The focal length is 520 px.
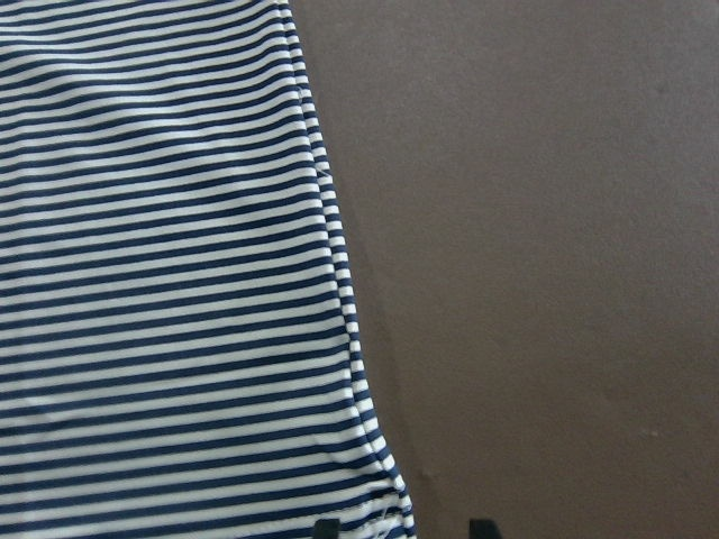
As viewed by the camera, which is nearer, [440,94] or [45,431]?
[45,431]

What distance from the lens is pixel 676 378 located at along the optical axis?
0.576 feet

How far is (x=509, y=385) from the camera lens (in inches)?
7.01

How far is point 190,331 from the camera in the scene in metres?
0.187

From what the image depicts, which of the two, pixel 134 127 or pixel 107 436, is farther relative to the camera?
pixel 134 127

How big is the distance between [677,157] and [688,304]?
2.22 inches

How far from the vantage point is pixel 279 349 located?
183mm

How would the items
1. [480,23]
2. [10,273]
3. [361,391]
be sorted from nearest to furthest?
[361,391] < [10,273] < [480,23]

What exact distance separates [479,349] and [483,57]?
0.388 feet

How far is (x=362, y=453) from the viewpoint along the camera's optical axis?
0.555 ft

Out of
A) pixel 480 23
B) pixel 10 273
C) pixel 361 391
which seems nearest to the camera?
pixel 361 391

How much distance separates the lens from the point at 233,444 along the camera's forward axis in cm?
17.6

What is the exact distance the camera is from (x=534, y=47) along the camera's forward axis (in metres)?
0.211

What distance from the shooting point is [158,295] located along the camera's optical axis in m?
0.191

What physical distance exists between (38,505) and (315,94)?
0.180 m

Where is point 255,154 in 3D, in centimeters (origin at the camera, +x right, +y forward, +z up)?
(-4.1, 20.3, 4.4)

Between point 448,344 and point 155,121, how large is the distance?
0.471 feet

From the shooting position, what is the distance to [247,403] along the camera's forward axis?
17.9 centimetres

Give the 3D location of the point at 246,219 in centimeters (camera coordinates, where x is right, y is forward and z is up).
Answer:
(-4.3, 19.7, 1.8)

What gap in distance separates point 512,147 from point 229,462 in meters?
0.154

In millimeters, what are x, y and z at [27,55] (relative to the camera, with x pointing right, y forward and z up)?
(-139, 215, 88)

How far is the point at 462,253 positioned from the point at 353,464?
3.27 inches

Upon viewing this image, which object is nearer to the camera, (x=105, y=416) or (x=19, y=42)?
(x=105, y=416)
